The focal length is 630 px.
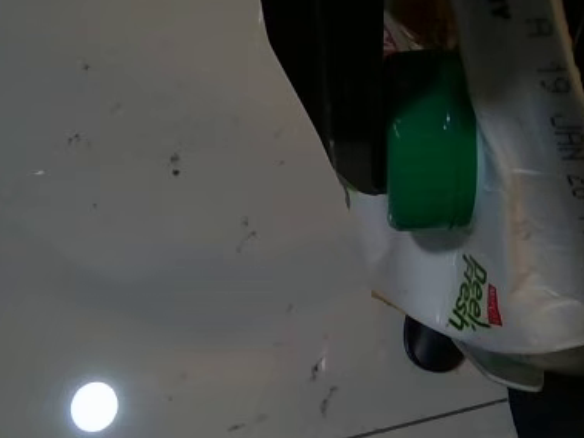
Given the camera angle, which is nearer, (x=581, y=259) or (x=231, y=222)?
(x=581, y=259)

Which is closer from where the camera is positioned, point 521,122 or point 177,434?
point 521,122

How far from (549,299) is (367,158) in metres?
0.03

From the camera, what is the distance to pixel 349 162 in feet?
0.30

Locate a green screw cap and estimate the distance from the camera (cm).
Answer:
(427, 164), 8.3 cm

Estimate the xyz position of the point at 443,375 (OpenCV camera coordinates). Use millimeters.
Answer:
(149, 155, 602)

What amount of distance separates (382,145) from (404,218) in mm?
11

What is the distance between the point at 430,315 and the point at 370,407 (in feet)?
1.65

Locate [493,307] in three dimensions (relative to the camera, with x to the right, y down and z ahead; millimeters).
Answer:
(32, 14, 95)

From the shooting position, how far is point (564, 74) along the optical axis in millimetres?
70

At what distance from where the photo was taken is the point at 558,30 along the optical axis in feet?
0.22

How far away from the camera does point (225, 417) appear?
23.36 inches

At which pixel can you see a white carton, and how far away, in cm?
(526, 224), 8.1 cm

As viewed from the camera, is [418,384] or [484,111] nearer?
[484,111]

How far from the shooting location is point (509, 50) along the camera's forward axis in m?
0.07

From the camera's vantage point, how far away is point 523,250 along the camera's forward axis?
0.274ft

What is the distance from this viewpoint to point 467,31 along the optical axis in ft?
0.24

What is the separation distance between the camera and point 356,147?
0.288ft

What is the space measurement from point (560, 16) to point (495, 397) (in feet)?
1.93
